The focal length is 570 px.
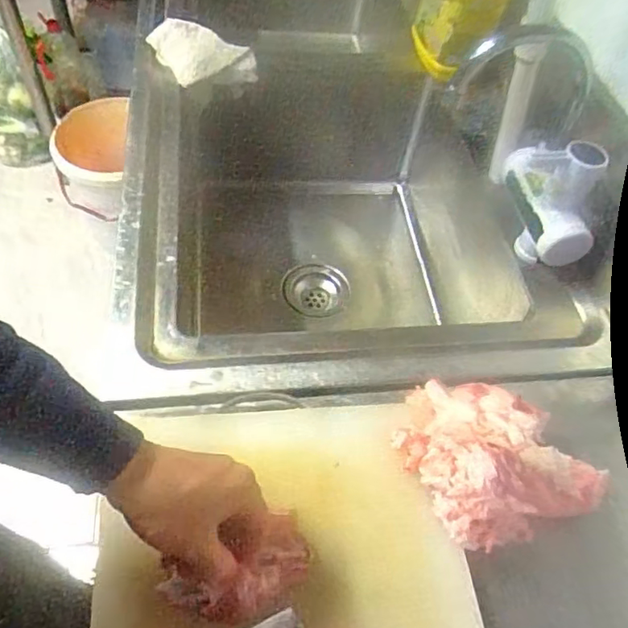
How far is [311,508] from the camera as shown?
1.554 ft

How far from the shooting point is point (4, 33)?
1503mm

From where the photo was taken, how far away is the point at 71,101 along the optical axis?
1.557 meters

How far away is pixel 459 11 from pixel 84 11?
1.072m

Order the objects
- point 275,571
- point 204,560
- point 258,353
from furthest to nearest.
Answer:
point 258,353, point 275,571, point 204,560

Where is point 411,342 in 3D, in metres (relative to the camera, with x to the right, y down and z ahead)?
(0.105, 0.031, 0.619)

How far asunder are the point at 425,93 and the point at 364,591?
2.626 feet

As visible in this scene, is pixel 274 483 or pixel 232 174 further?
pixel 232 174

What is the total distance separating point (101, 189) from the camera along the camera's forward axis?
4.552 feet

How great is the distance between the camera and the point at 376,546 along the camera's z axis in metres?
0.462

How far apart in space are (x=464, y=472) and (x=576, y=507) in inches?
5.17

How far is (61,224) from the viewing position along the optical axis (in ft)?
5.299

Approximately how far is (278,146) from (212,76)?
194 mm

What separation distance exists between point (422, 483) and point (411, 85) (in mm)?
718

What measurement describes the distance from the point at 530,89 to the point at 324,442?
18.51 inches

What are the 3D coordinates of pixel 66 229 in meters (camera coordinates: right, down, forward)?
(-0.696, -0.239, 1.606)

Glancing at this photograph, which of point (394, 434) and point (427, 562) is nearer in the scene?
point (427, 562)

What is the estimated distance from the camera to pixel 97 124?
1.500 m

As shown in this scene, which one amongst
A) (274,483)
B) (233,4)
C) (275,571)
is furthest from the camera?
(233,4)

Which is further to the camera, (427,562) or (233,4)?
(233,4)

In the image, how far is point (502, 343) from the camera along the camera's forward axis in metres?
0.622

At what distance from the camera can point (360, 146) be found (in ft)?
3.529

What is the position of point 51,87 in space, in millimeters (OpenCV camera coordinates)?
(-713, -615, 1550)
